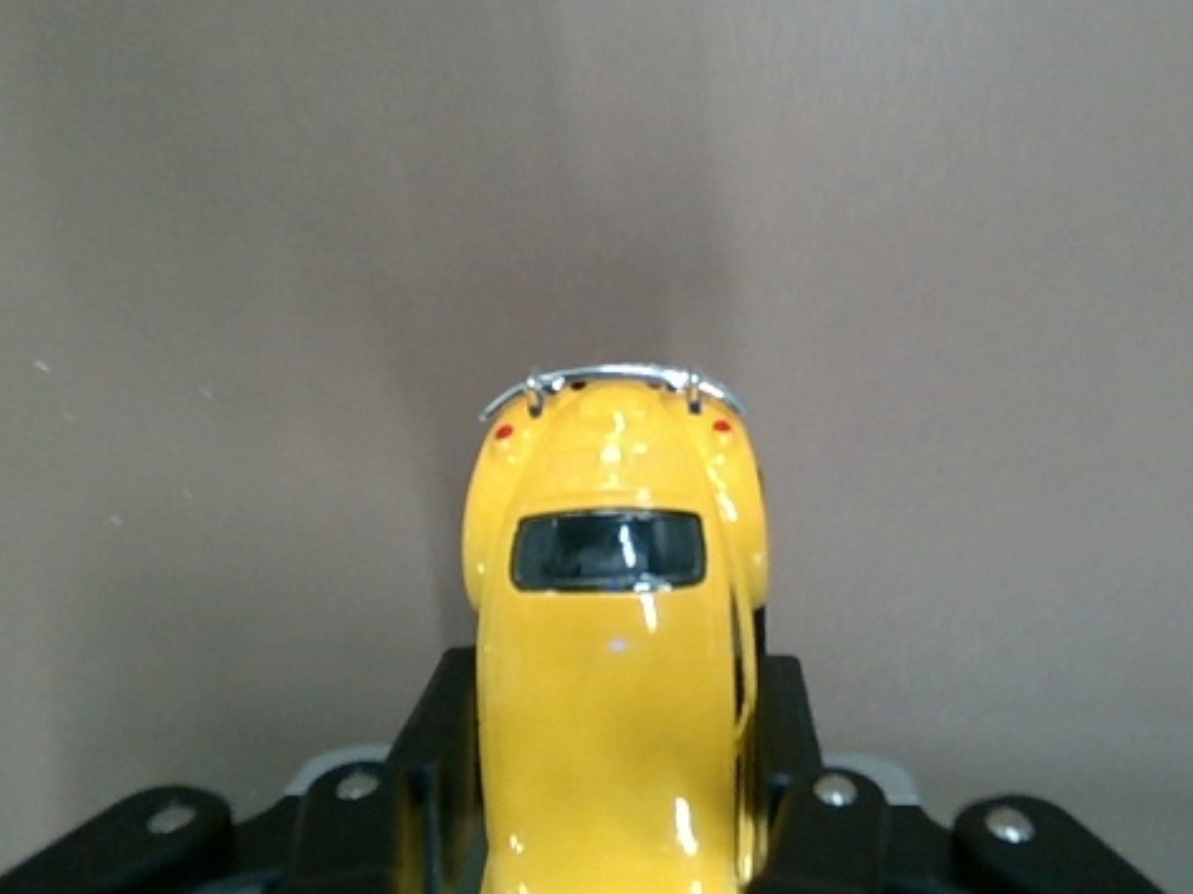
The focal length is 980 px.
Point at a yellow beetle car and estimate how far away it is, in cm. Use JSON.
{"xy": [616, 571], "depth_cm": 13.6}
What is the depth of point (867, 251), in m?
0.213
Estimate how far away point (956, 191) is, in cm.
21.2
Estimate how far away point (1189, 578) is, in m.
0.219
